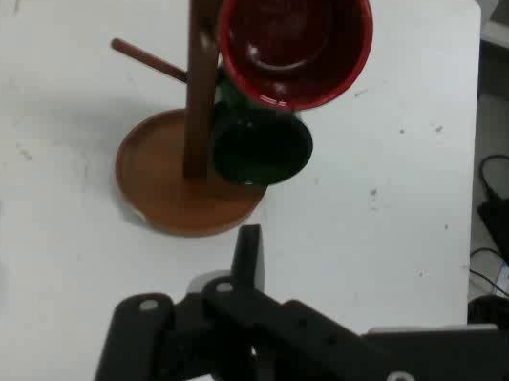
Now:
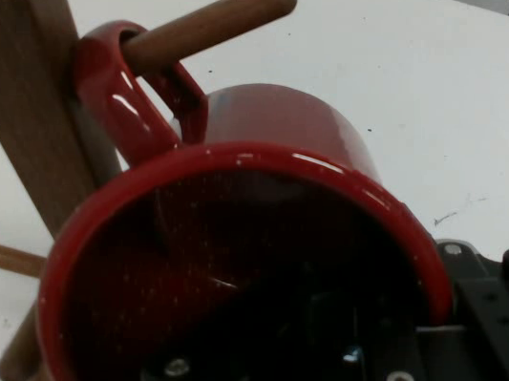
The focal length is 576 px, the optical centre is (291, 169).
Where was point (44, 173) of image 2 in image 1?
out of view
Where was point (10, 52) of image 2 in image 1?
out of view
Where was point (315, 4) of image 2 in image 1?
out of view
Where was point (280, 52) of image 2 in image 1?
out of view
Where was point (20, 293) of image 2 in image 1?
[86, 139]
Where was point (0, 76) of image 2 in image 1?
out of view
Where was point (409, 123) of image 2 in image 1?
hidden
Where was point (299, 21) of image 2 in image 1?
out of view
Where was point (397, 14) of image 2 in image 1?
out of view
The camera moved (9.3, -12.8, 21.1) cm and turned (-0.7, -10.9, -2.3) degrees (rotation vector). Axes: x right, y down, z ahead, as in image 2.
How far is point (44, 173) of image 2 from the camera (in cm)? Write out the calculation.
Match in image 1: out of view, so can't triangulate
Estimated depth ≈ 17.1 cm
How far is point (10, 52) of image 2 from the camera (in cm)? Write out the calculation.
Match in image 1: out of view, so can't triangulate
Estimated depth ≈ 13.7 cm
